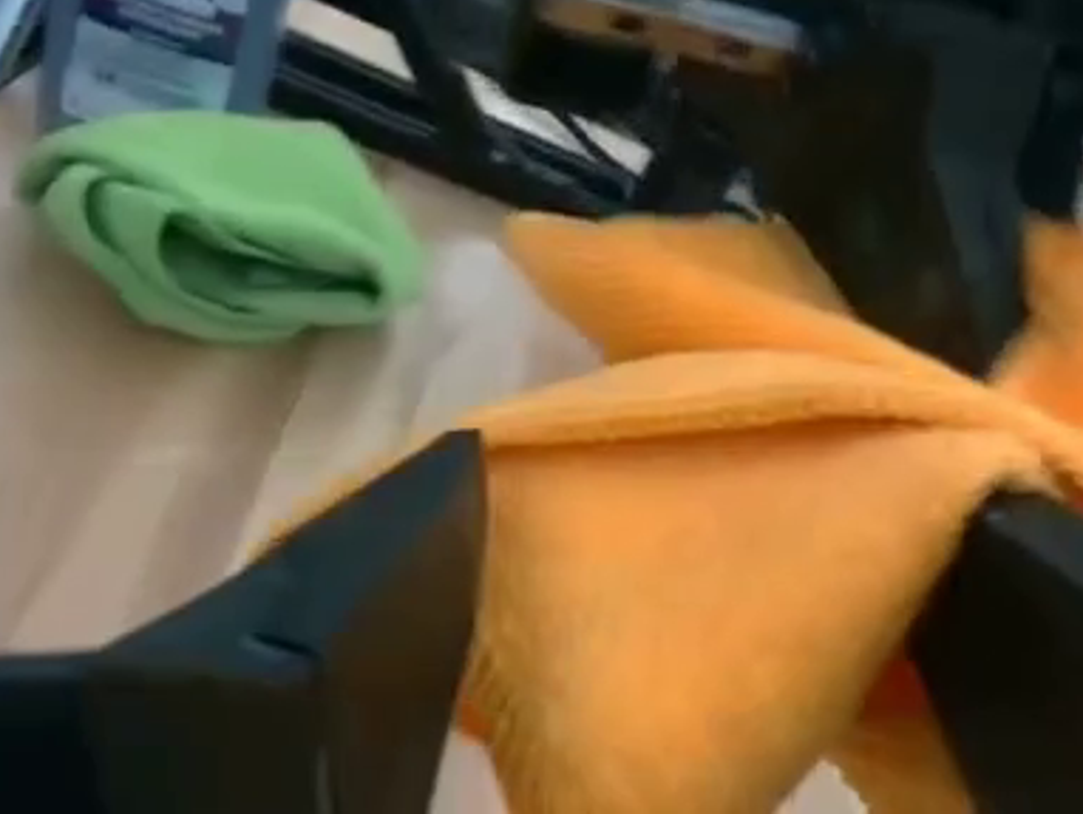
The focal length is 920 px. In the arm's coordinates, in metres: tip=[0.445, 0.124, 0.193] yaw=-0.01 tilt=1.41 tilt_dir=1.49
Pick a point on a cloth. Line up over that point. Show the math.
Cloth: pixel (741, 486)
Spot straight below the gripper: (681, 463)
Error right in the picture ~ 0.003 m
Error up in the picture ~ -0.009 m
Picture right, in the arm's axes = (cos(yaw), sin(yaw)) = (cos(-0.01), sin(-0.01)) = (1.000, -0.010)
Picture up, in the arm's axes = (-sin(yaw), cos(yaw)) = (0.010, 1.000)
Move = error right * picture right + error up * picture up = 0.003 * (1.000, -0.010) + (-0.009) * (0.010, 1.000) = (0.003, -0.009) m
Target = tip + move = (0.445, 0.124) + (0.003, -0.009) = (0.448, 0.115) m
Distance to move = sqrt(0.003**2 + (-0.009)**2) = 0.009 m
Lined up already (within 0.02 m)? 0.009 < 0.02, so yes
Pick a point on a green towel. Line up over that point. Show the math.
Green towel: pixel (219, 208)
Spot straight below the gripper: (681, 463)
Error right in the picture ~ -0.107 m
Error up in the picture ~ 0.225 m
Picture right, in the arm's axes = (cos(yaw), sin(yaw)) = (cos(-0.01), sin(-0.01)) = (1.000, -0.010)
Picture up, in the arm's axes = (-sin(yaw), cos(yaw)) = (0.010, 1.000)
Move = error right * picture right + error up * picture up = -0.107 * (1.000, -0.010) + 0.225 * (0.010, 1.000) = (-0.105, 0.226) m
Target = tip + move = (0.445, 0.124) + (-0.105, 0.226) = (0.340, 0.350) m
Distance to move = sqrt((-0.105)**2 + 0.226**2) = 0.249 m
Lined up already (within 0.02 m)? 0.249 >= 0.02, so no
